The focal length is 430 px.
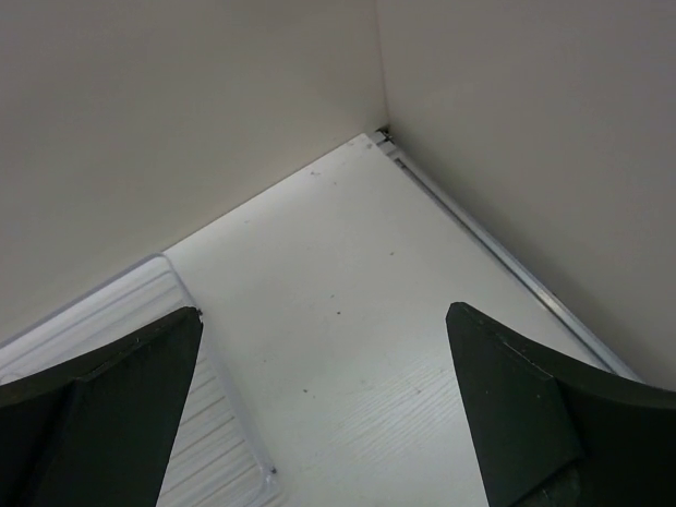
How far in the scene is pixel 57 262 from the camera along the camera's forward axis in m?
0.574

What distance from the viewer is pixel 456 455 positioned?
0.448 meters

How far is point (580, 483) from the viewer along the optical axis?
68mm

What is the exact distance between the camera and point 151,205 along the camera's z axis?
1.941ft

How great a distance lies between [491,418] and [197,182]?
572 millimetres

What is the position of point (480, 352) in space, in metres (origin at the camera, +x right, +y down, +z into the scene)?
(0.038, 0.027, 0.115)

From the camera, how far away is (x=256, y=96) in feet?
1.843

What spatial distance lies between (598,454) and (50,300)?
0.709 meters

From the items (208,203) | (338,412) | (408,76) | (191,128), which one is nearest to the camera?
(338,412)

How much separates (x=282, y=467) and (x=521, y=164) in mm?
431

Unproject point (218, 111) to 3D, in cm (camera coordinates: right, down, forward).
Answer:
(-15.2, -18.0, 54.8)

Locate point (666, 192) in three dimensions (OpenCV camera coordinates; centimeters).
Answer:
(26.4, -4.9, 34.3)

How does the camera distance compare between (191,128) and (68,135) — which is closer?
(68,135)

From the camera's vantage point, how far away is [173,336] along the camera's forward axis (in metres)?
0.125

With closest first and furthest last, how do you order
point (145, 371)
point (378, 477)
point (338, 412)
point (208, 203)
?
point (145, 371) → point (378, 477) → point (338, 412) → point (208, 203)

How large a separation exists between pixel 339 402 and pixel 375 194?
30.4 cm

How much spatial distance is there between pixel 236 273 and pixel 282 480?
11.01 inches

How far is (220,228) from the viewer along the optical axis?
2.173ft

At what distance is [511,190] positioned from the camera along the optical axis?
1.728 ft

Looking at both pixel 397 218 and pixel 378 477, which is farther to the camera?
pixel 397 218

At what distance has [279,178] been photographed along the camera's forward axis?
27.00 inches

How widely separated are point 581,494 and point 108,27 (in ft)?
1.674

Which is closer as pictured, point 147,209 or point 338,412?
point 338,412
